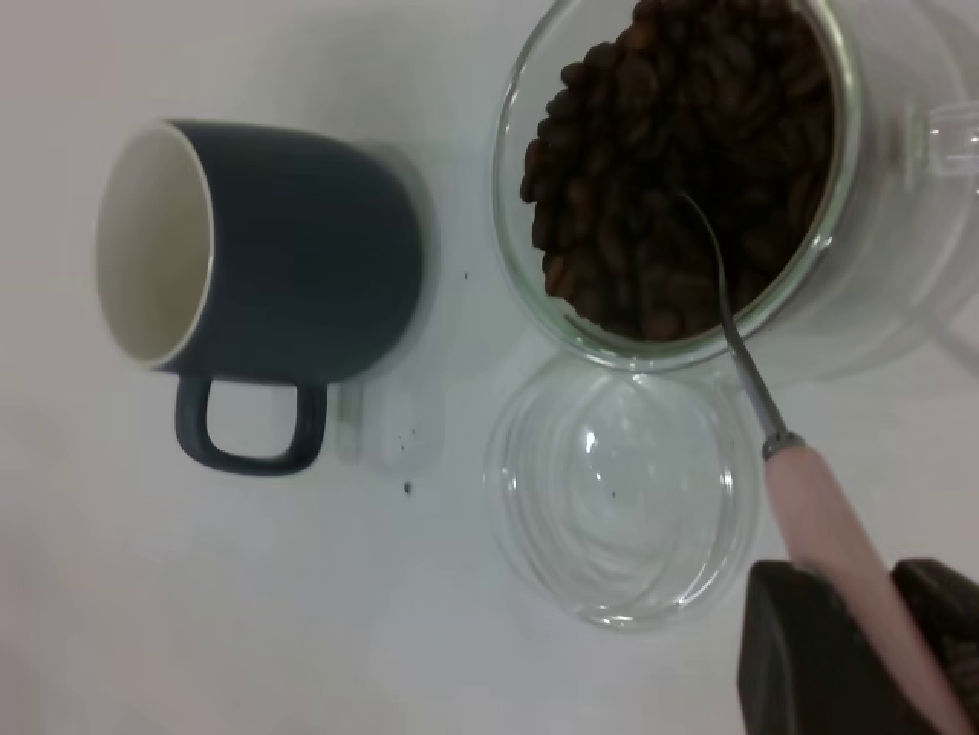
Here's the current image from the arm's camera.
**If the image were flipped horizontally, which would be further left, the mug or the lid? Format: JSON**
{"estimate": "the lid"}

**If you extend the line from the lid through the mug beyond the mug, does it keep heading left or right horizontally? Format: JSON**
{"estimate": "left"}

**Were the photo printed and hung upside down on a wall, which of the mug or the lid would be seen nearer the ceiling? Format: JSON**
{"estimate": "the lid"}

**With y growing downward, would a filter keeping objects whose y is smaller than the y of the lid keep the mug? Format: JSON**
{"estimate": "yes"}

